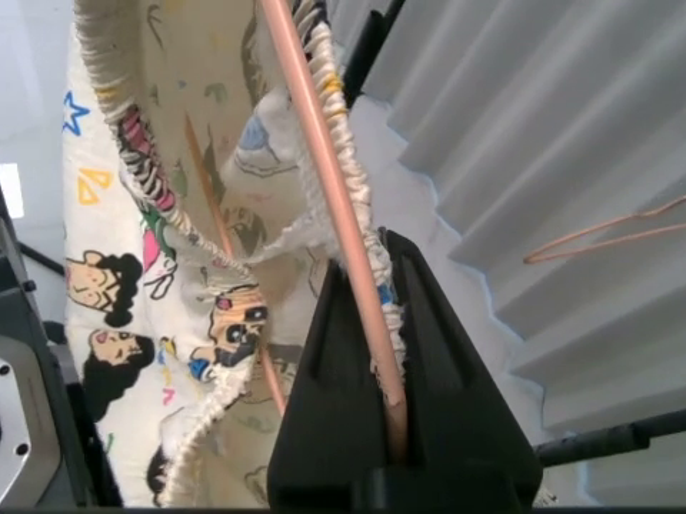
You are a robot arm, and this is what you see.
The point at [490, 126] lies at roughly one hundred forty-four centimetres from the camera.
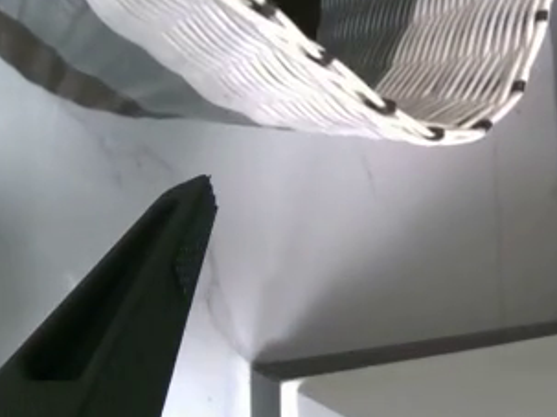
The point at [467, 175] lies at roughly eighty-seven centimetres from the camera.
